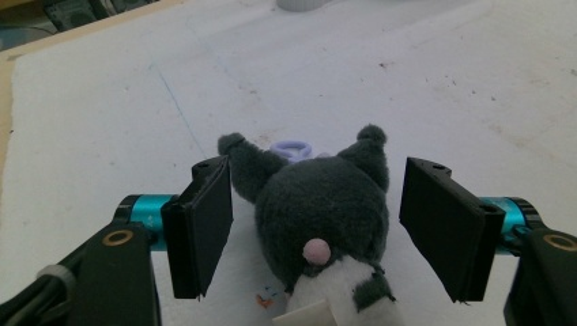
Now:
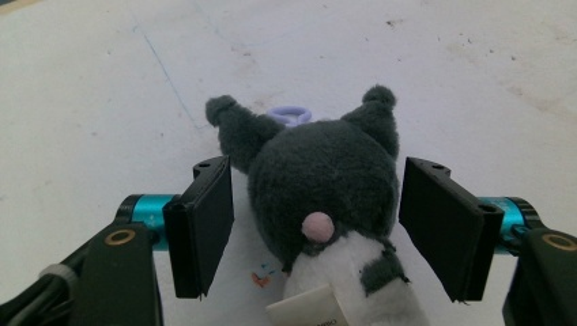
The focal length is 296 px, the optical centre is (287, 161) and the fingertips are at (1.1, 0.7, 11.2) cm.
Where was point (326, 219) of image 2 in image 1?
[324, 244]
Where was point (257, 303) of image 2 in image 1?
[262, 322]
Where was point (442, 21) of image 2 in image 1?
[430, 64]
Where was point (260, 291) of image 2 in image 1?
[264, 312]
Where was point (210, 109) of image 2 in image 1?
[222, 145]
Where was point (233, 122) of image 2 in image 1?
[242, 157]
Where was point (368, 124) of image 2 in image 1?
[361, 159]
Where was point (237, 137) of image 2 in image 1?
[246, 171]
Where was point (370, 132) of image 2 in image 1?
[363, 167]
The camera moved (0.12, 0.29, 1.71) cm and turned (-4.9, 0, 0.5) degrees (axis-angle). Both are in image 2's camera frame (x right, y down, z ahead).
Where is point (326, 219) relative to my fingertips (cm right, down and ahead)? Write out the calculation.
Same point in image 1: (324, 244)
Lens distortion: small
Corrected for the turn = (324, 244) rotated by (4.9, 0, -0.5) degrees = (324, 217)
Parallax in x = 324 - 326 = -2 px, too small to triangulate
Depth by eye ≈ 9.5 cm
Right of the camera = (x - centre x) * depth / focal length = (326 - 287) * 9.5 / 296 = 1.3 cm
Down from the camera = (y - centre y) * depth / focal length = (219 - 161) * 9.5 / 296 = 1.9 cm
From the fingertips = (right, down, depth) - fingertips = (1.3, 1.9, 9.5) - (1.1, 0.7, 11.2) = (0.2, 1.2, -1.7) cm
Between the fingers? yes
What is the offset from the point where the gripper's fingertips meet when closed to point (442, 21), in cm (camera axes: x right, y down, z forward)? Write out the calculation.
Same point in image 1: (430, 64)
Lens distortion: small
Corrected for the turn = (430, 64) rotated by (4.9, 0, -0.5) degrees = (434, 34)
Parallax in y = 34 - 21 = 13 px
Pixels from centre = 34 - 161 = -127 px
Depth = (focal length * move down - pixels from centre * move ahead) / parallax = (296 * 0.29 - (-127) * 1.71) / 13 = (85.84 - (-217.17)) / 13 = 303.01 / 13 = 23.3 cm
Right of the camera ≈ 12.4 cm
Down from the camera ≈ -11.3 cm
From the fingertips = (right, down, depth) - fingertips = (12.4, -11.3, 23.3) - (1.1, 0.7, 11.2) = (11.3, -12.0, 12.1) cm
Between the fingers? no
